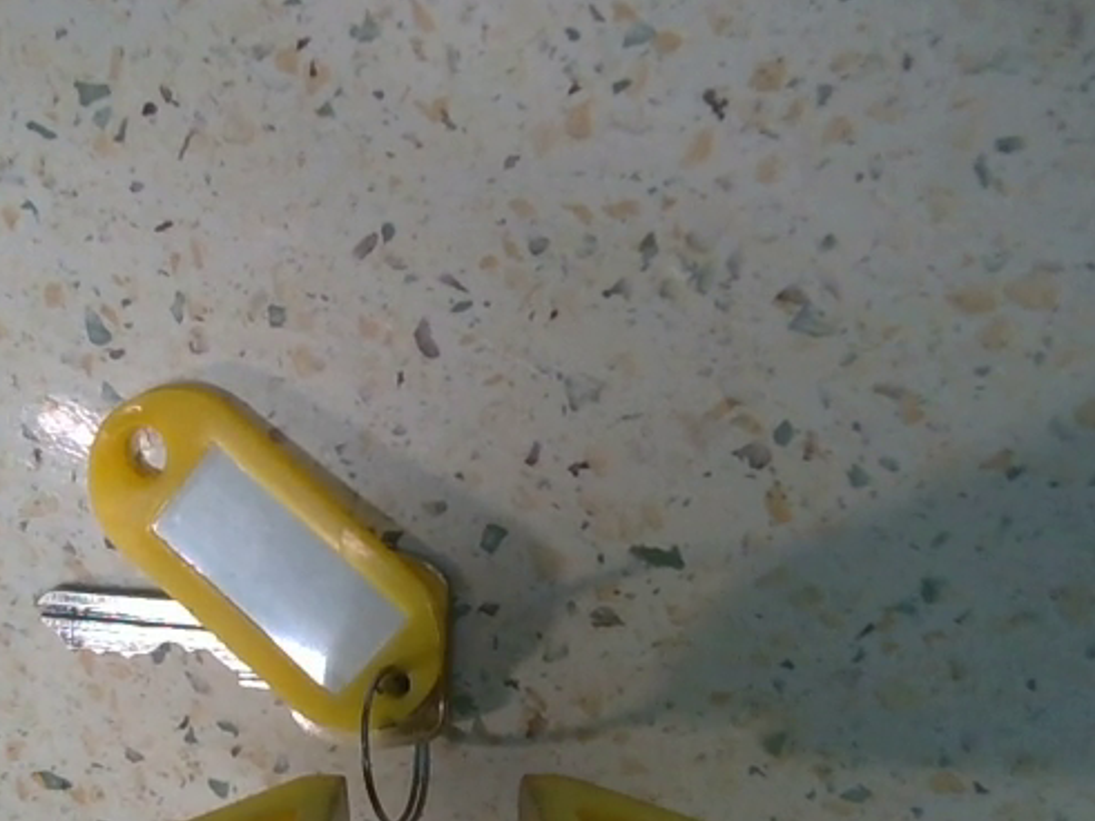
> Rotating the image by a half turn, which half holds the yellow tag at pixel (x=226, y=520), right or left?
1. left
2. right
2
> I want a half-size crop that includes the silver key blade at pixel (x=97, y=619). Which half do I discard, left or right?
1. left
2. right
2
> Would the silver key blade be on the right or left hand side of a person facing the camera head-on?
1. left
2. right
2
